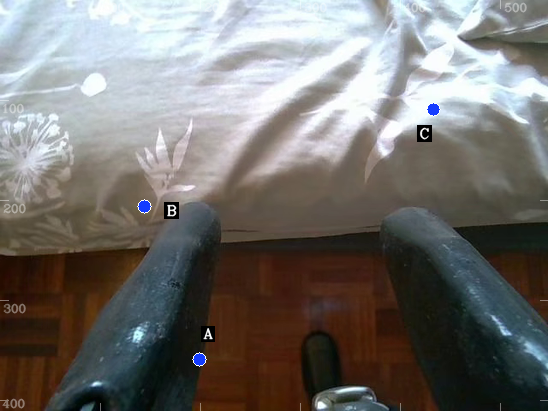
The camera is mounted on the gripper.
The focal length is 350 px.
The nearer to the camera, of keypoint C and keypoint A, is keypoint A.
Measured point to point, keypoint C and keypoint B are twenty-three centimetres apart.
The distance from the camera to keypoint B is twenty-eight centimetres.
